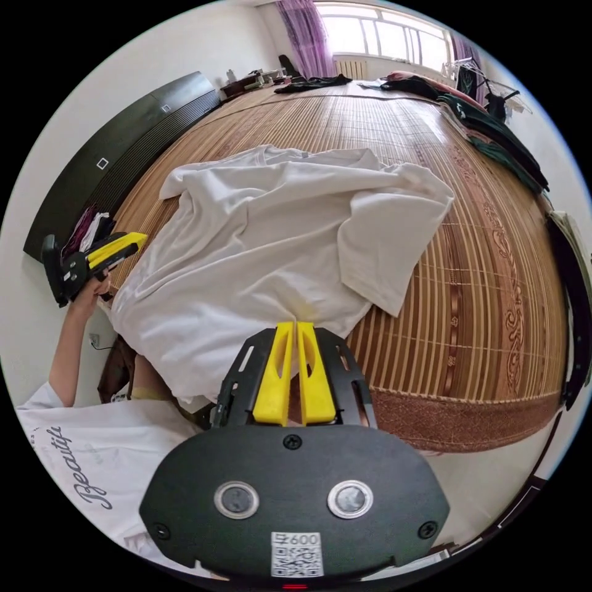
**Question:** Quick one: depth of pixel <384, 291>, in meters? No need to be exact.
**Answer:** 0.19 meters.

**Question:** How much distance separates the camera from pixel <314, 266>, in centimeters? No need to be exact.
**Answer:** 23 centimeters.

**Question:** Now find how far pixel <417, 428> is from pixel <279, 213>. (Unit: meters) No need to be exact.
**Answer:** 0.37 meters.

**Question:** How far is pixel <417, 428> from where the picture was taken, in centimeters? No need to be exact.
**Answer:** 14 centimeters.

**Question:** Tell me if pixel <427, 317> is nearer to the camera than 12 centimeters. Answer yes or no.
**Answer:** No.

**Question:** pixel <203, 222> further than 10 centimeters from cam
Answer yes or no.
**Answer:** Yes.

